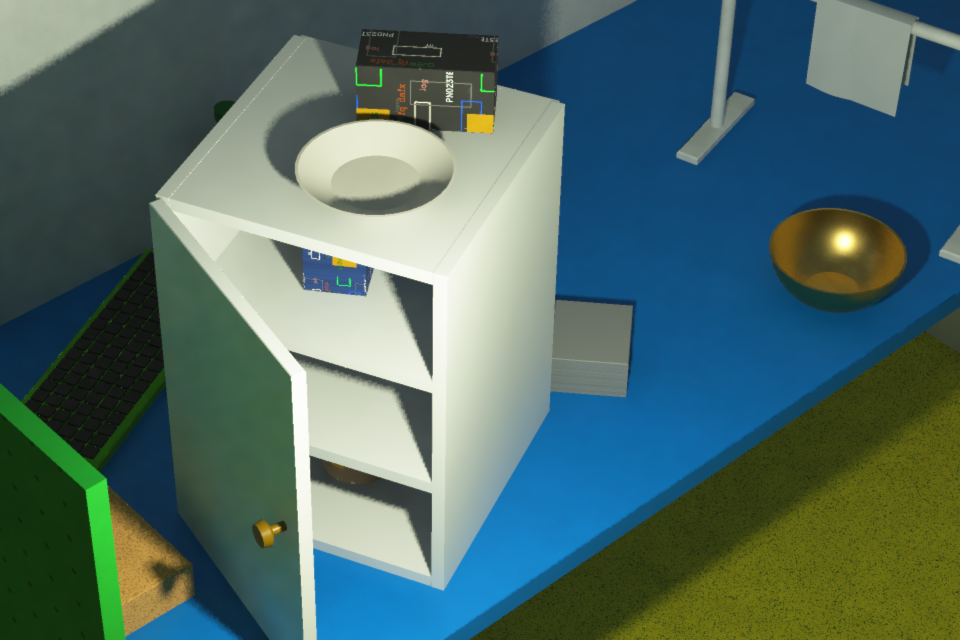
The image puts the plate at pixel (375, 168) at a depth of 2.27 m.
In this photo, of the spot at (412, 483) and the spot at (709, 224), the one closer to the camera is the spot at (412, 483).
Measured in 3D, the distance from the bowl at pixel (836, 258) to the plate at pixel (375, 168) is 0.78 m.
